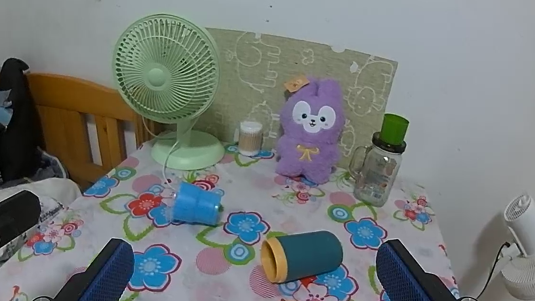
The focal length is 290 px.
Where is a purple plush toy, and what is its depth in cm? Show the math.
Position in the image: (313, 113)
Edges: (302, 175), (319, 80)
Apparent size = √((319 − 302)² + (175 − 80)²) = 97 px
True size ≈ 21.2 cm
Depth = focal length × true size ÷ apparent size = 290 × 21.2 ÷ 97 = 63.4 cm
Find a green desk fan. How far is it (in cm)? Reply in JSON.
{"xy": [165, 65], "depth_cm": 48.1}
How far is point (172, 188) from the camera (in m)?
0.56
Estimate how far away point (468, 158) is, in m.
0.61
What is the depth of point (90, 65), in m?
0.76
